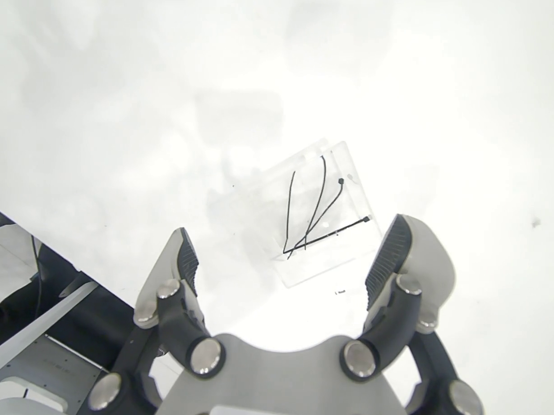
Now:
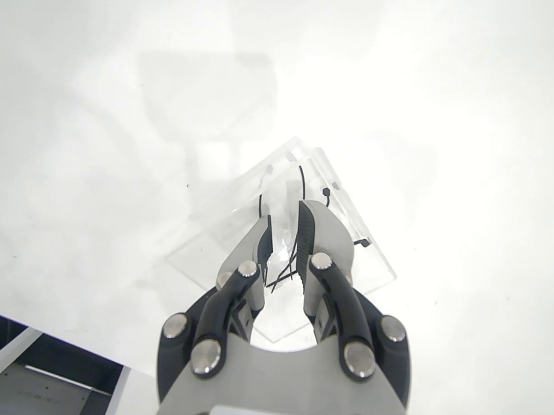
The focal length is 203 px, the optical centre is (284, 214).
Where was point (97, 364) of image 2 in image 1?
[110, 345]
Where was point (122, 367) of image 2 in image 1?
hidden
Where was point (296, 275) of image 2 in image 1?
[308, 246]
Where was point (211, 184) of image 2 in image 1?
[257, 168]
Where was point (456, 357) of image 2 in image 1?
hidden
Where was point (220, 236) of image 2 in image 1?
[257, 209]
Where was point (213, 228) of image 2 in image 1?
[253, 202]
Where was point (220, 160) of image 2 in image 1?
[266, 151]
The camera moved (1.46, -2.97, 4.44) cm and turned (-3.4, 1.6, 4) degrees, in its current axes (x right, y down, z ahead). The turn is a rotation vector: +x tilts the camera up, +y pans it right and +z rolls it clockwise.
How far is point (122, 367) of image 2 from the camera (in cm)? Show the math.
In image 1: hidden, so can't triangulate
Depth ~ 56.4 cm
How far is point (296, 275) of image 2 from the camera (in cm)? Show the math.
In image 1: (308, 246)
Lens distortion: small
With the camera's turn undone = (308, 246) rotated by (3.4, -1.6, -4) degrees = (304, 232)
Disparity in y = 232 - 275 = -43 px
Pixels from centre = 232 - 214 = 18 px
Depth = (focal length * move down - pixels from centre * move ahead) / disparity = (203 * (-2.97) - 18 * 4.44) / (-43) = (-602.91 - 79.92) / (-43) = -682.83 / (-43) = 15.9 cm
